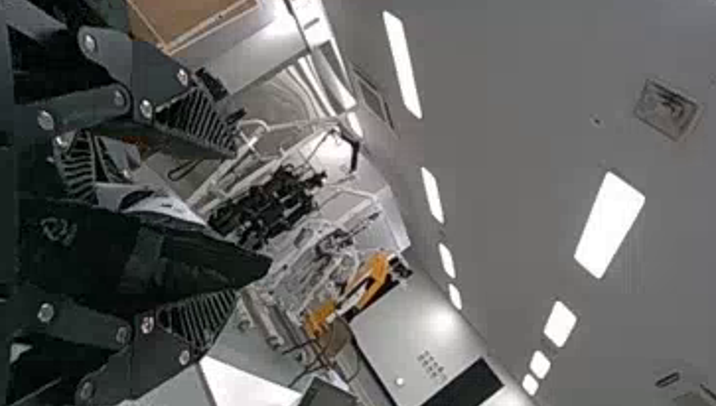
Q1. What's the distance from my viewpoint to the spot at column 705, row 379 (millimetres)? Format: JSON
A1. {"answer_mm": 2920}

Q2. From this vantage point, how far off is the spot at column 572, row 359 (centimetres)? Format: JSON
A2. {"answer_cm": 504.4}

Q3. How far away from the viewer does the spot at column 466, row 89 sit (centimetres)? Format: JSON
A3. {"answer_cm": 360.0}

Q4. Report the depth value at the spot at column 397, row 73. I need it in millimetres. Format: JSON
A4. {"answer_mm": 4696}

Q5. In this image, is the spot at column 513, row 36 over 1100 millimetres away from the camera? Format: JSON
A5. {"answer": true}

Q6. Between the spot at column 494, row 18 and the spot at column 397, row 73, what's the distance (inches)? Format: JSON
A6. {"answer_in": 79.7}

